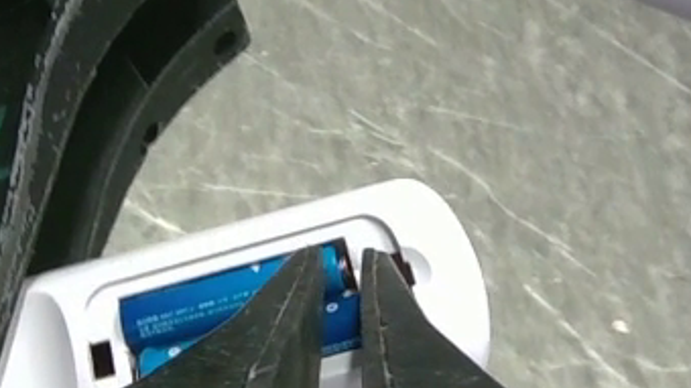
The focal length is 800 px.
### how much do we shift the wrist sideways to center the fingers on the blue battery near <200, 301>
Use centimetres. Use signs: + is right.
-2.6

